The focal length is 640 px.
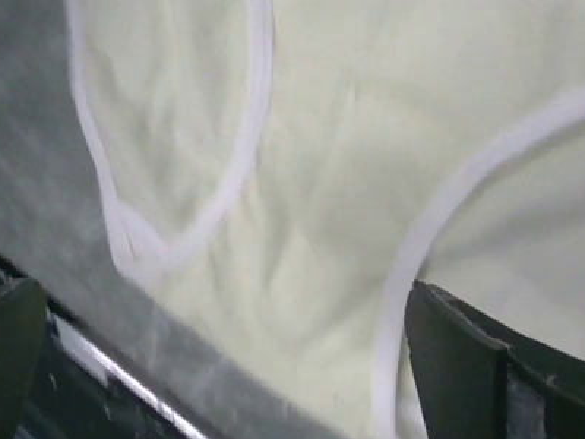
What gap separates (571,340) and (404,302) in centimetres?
4.7

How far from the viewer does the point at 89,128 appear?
0.786ft

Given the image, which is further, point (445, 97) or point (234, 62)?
point (234, 62)

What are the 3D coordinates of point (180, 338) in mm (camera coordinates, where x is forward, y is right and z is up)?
(234, -42, -44)

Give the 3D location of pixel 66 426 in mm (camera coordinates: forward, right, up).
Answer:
(261, -96, -87)

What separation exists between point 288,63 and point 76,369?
0.15 m

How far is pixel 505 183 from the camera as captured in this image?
183 millimetres

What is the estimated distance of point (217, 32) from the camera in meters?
0.21

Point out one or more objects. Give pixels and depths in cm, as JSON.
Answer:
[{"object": "cloth", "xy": [527, 88], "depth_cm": 17.7}]

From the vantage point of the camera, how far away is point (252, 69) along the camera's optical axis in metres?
0.21

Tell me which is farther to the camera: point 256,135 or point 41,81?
point 41,81

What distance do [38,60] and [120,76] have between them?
4.2 cm

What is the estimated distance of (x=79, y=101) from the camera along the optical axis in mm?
240

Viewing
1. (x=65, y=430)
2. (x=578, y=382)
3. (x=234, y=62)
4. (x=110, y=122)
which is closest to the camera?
(x=578, y=382)

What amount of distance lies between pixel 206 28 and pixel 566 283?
13.8cm

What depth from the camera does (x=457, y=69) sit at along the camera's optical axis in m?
0.18

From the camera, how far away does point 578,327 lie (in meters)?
0.18

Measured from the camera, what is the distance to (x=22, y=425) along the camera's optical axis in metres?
0.27
